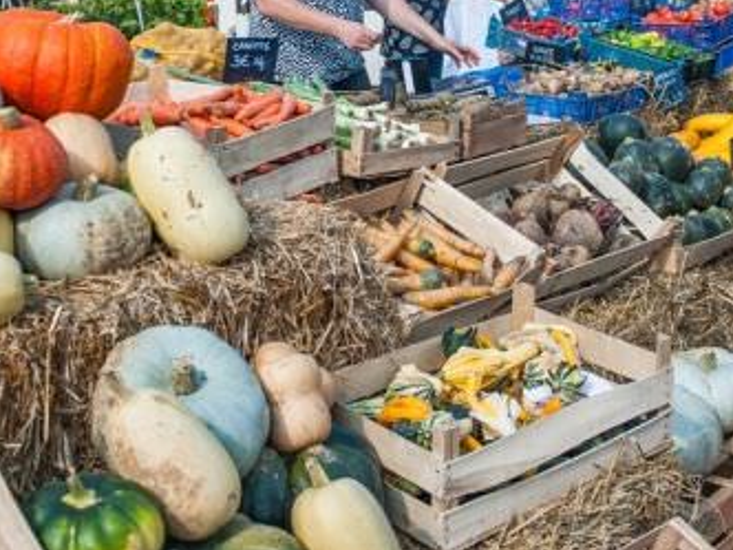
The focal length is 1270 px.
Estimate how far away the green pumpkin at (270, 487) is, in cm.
304.7
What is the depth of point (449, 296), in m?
4.613
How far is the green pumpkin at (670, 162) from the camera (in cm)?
627.7
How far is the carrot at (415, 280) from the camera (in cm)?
469.5
